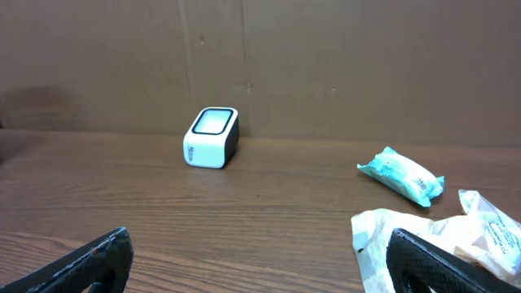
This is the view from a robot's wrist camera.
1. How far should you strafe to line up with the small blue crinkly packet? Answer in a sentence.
Laterally, the small blue crinkly packet lies away from the gripper tips by 211 mm to the right.
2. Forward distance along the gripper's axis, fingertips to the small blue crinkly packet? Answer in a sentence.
Only counting the approach direction, the small blue crinkly packet is forward of the fingertip plane by 281 mm.
